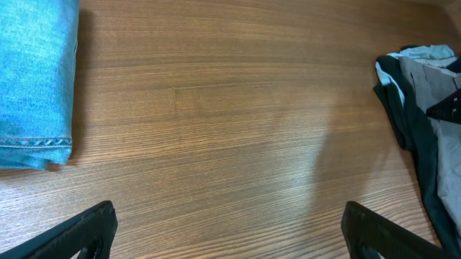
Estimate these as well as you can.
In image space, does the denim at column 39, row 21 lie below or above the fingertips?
above
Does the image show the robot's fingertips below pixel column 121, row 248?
no
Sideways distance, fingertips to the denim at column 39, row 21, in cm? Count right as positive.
-22.7
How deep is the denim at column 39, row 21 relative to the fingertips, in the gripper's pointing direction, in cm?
23.1
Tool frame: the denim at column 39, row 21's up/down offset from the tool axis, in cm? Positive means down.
-6.7
